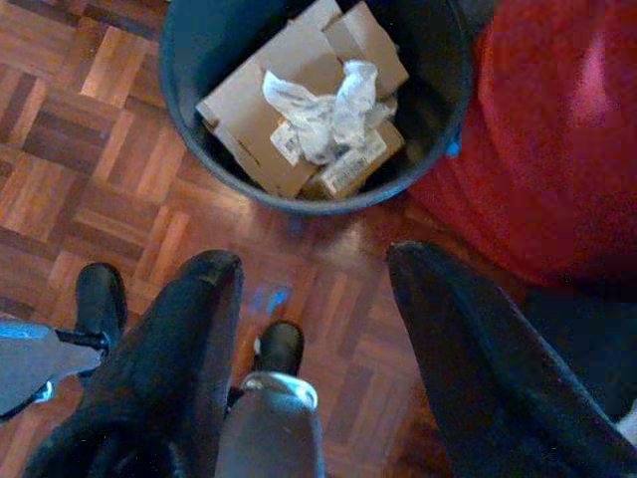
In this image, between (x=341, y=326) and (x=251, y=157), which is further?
(x=341, y=326)

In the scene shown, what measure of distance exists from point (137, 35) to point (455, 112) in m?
0.56

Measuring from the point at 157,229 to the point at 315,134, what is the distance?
1.009 ft

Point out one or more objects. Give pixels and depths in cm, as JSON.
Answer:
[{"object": "black bin", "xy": [200, 60], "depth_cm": 44.4}]

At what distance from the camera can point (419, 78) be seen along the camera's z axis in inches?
18.36

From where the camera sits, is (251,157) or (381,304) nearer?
(251,157)

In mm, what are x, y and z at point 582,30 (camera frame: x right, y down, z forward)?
(183, -139, 268)

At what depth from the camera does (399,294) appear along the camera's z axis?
0.329 feet

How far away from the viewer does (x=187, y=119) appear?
0.40 m

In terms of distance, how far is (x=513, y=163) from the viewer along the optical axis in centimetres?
39.8

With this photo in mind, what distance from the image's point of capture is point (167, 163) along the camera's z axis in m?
0.65

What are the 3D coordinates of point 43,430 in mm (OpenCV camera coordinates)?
(-412, 298, 618)

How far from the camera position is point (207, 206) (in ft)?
2.12

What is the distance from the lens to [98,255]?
0.64 meters

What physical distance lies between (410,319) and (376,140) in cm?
43.7

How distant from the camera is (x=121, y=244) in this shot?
64.4cm

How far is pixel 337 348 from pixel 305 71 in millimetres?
410

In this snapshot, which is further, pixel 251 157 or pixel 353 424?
pixel 353 424
